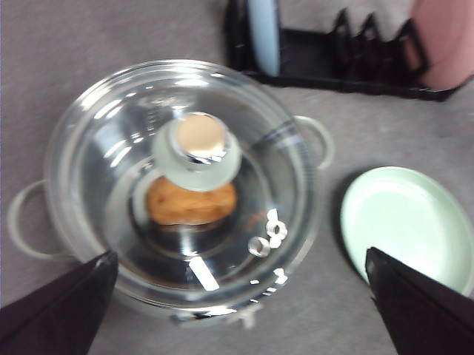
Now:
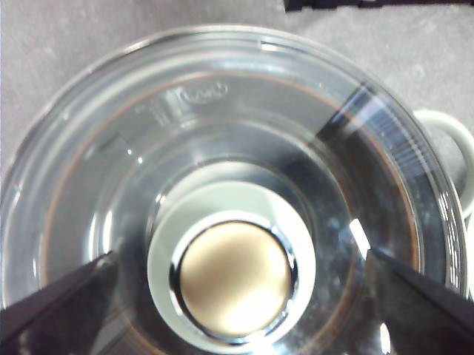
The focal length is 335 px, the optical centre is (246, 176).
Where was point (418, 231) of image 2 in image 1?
[297, 171]
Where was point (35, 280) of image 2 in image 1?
[74, 178]
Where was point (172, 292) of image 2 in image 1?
[173, 141]
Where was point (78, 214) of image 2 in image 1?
[100, 153]
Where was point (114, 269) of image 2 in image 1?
on the gripper
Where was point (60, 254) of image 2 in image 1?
[87, 171]
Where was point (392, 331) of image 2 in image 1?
on the gripper
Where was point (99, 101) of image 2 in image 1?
[127, 87]
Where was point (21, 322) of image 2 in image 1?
on the gripper
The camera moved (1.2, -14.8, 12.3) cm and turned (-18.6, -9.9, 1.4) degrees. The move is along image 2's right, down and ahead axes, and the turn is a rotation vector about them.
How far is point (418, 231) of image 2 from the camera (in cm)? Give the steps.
Match in image 1: (297, 171)
Lens distortion: small
With the camera's turn undone = (297, 171) rotated by (18.6, 9.9, -1.4) degrees = (363, 52)
Parallax in y = 52 − 231 = -179 px
Pixels from centre = 52 − 176 = -124 px
Depth = (focal length × move down − pixels from centre × move ahead) ÷ parallax = (335 × (-14.8) − (-124) × 12.3) ÷ (-179) = (-4958 − (-1525.2)) ÷ (-179) = -3432.8 ÷ (-179) = 19.2 cm
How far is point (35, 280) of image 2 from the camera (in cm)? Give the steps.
Match in image 1: (74, 178)
Lens distortion: small
With the camera's turn undone = (74, 178) rotated by (18.6, 9.9, -1.4) degrees = (135, 73)
Parallax in y = 73 − 280 = -207 px
Pixels from centre = 73 − 176 = -103 px
Depth = (focal length × move down − pixels from centre × move ahead) ÷ parallax = (335 × (-14.8) − (-103) × 12.3) ÷ (-207) = (-4958 − (-1266.9)) ÷ (-207) = -3691.1 ÷ (-207) = 17.8 cm
